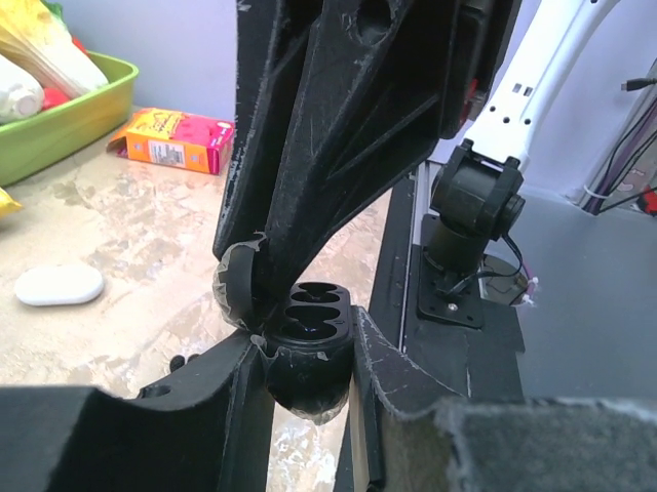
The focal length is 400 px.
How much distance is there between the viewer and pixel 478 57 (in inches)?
4.46

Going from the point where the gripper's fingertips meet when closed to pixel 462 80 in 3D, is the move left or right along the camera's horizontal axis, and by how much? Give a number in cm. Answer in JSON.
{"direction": "right", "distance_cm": 4.5}

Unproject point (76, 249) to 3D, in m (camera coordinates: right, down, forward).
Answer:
(-0.271, 0.000, 0.415)

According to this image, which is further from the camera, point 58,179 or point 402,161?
point 58,179

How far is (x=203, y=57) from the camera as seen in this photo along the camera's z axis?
67.9 cm

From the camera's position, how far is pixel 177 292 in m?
0.393

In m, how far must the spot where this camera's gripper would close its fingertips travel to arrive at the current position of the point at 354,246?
0.357

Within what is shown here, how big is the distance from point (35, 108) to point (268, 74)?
1.615 feet

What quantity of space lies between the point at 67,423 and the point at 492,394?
37.6 centimetres

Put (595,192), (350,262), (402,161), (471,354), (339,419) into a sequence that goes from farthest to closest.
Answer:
(595,192) > (350,262) > (471,354) > (339,419) > (402,161)

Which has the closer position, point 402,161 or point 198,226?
point 402,161

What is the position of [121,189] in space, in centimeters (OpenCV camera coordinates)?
(-27.5, -7.8, 51.2)

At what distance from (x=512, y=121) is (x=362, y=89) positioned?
1.096 ft

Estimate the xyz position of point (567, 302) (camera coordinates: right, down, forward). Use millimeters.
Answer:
(276, 64, 472)

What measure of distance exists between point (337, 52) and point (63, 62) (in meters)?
0.599

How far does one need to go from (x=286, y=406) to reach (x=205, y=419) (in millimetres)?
51

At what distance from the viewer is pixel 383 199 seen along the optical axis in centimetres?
60.8

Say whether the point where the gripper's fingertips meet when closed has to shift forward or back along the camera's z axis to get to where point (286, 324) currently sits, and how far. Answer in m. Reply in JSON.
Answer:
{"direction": "back", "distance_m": 0.038}

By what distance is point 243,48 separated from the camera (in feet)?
0.331

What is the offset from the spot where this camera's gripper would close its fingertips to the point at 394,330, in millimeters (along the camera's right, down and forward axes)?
(69, 59, 260)

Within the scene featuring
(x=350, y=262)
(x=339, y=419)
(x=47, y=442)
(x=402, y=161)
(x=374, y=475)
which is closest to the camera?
(x=47, y=442)

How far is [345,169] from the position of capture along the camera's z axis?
4.42 inches

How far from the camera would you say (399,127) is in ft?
0.389

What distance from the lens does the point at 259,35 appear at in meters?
0.098

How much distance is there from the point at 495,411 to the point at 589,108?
2.383 ft

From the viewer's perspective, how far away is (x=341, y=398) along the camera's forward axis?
0.350ft
